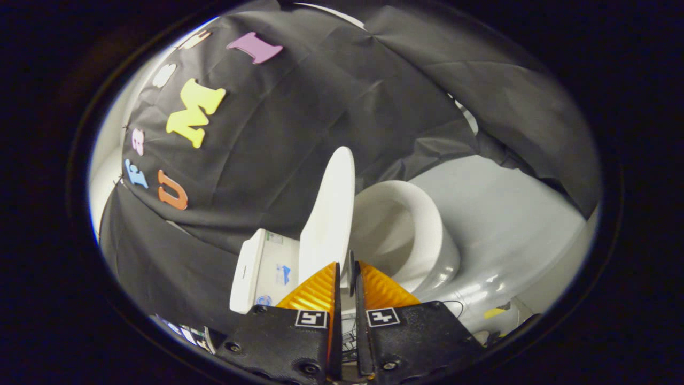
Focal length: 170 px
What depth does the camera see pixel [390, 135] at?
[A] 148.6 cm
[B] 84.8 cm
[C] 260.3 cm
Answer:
[B] 84.8 cm
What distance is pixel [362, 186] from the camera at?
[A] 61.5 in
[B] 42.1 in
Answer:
[B] 42.1 in
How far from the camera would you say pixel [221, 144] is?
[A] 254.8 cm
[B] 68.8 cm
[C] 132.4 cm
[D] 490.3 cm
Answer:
[B] 68.8 cm
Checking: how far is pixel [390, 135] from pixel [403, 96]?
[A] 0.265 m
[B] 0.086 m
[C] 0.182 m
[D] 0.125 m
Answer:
[A] 0.265 m
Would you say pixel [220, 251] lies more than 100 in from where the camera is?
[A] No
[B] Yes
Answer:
[A] No
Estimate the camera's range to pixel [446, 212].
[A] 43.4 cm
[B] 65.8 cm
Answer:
[B] 65.8 cm
